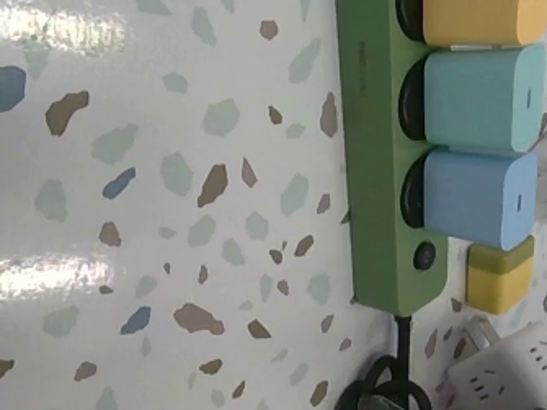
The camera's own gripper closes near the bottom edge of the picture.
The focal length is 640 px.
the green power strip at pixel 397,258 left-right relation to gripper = right
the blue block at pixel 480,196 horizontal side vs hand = right
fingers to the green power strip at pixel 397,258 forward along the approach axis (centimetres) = 14.9
